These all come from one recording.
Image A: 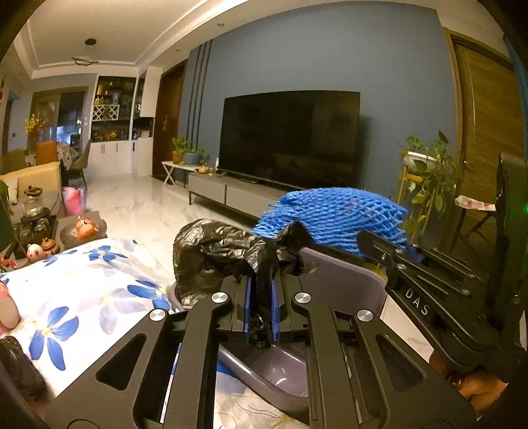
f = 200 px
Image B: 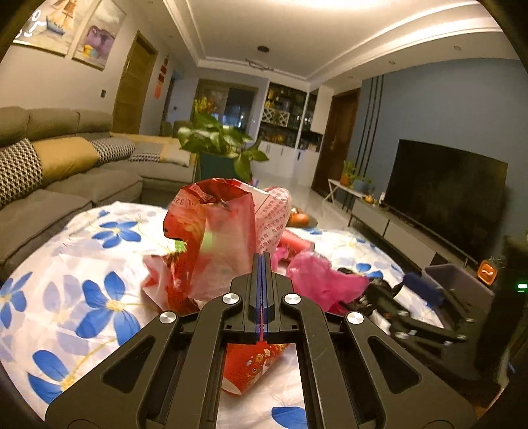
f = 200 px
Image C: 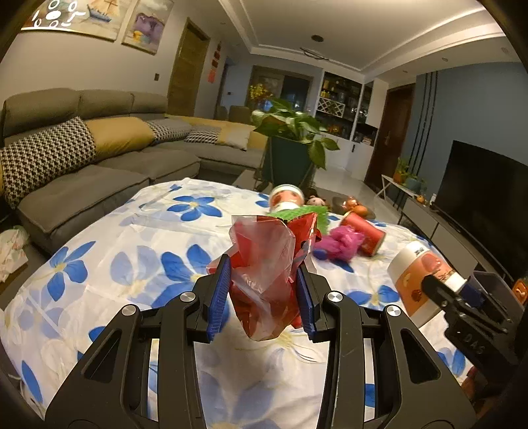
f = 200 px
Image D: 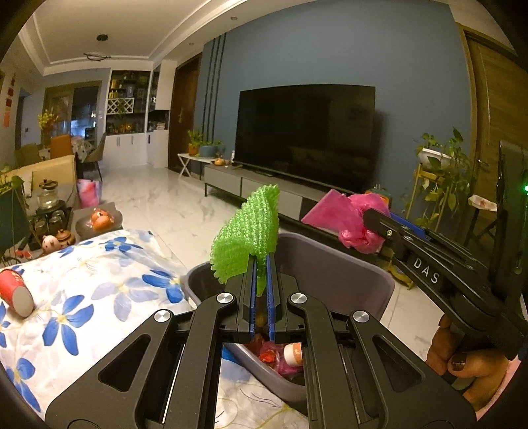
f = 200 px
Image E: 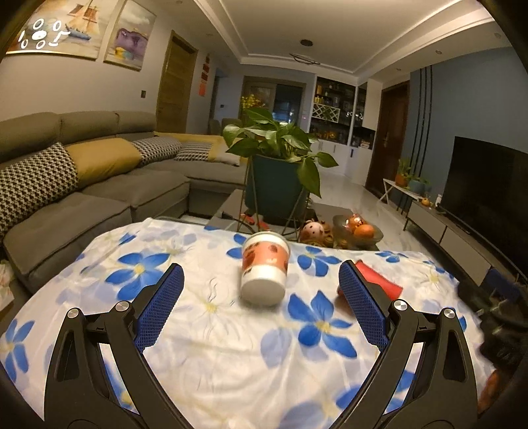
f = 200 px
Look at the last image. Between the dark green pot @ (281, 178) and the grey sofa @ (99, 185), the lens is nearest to the dark green pot.
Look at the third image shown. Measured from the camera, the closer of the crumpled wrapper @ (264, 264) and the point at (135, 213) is the crumpled wrapper @ (264, 264).
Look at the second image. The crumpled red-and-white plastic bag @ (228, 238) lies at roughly 0.14 m from the camera.
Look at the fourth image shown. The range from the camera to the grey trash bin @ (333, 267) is 0.32 m.
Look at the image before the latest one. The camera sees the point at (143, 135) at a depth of 3.85 m.
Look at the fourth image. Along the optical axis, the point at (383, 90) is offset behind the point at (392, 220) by 1.01 m.
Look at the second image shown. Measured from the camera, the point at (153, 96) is 2.93 m away.
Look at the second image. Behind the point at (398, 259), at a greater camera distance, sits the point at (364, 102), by 1.13 m.
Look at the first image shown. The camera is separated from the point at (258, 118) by 1.76 m.
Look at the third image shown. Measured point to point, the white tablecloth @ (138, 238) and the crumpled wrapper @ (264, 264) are 0.20 m apart.
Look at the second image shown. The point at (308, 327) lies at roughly 0.06 m from the camera.
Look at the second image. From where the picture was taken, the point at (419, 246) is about 1.31 m away.
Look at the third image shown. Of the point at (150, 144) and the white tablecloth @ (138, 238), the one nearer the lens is the white tablecloth @ (138, 238).
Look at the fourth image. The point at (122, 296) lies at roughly 0.20 m from the camera.
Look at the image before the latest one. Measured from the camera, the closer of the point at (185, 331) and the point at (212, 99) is the point at (185, 331).
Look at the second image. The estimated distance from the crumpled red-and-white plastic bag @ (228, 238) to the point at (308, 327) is 0.09 m.
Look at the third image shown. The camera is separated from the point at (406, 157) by 2.62 m.
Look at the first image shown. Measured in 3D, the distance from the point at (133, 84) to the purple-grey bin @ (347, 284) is 5.32 m.
